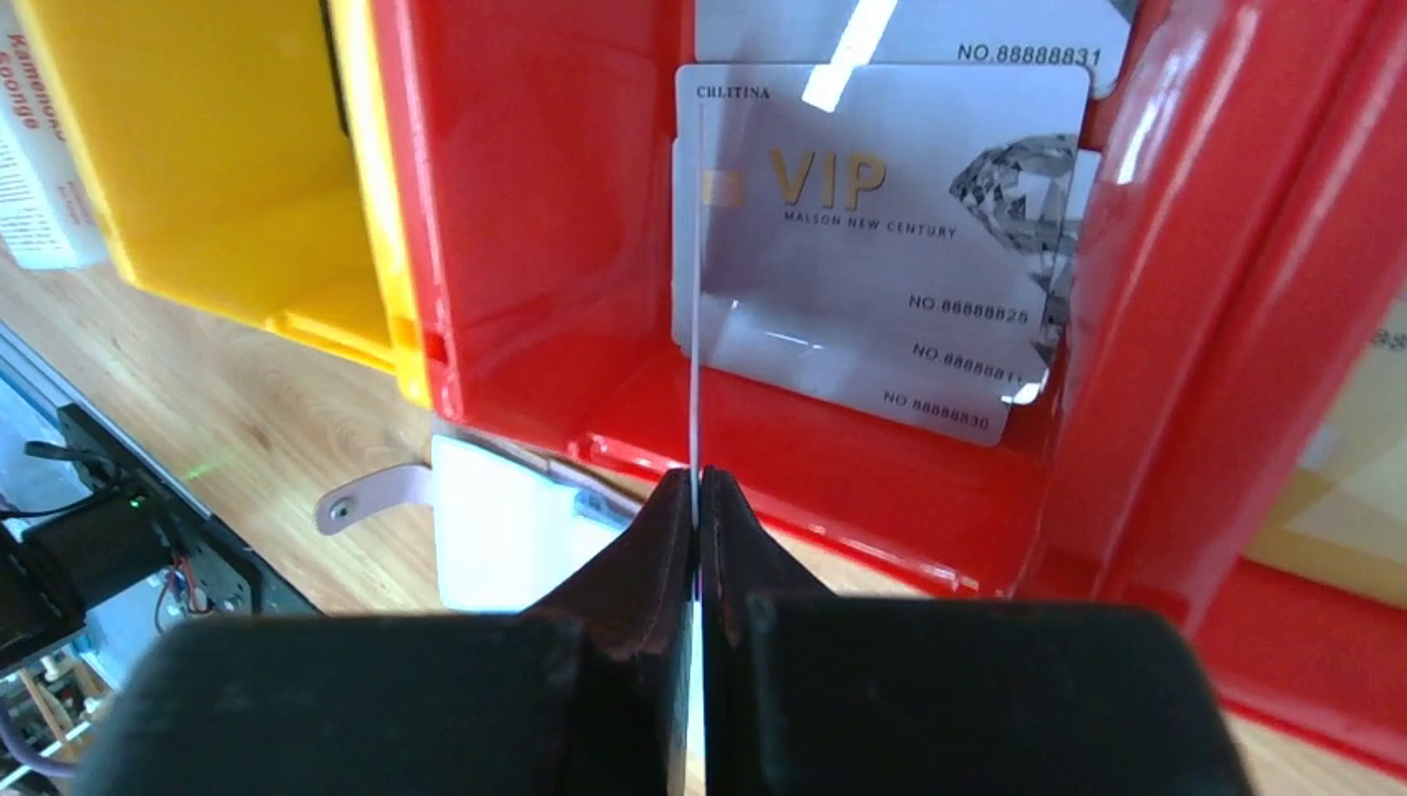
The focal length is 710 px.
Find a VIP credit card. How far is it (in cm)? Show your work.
Pixel: (749, 32)
Endpoints: (696, 48), (1125, 48)
Size in pixels = 1125 − 696 = 429 px
Actual size ≈ 8.3 cm
Depth = focal length × actual size ÷ size in pixels = 710 × 8.3 ÷ 429 = 13.7 cm
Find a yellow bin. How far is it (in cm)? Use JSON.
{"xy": [193, 92], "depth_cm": 18.5}
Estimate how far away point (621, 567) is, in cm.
8.8
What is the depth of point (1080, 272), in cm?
13.1
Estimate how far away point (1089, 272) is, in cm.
12.5
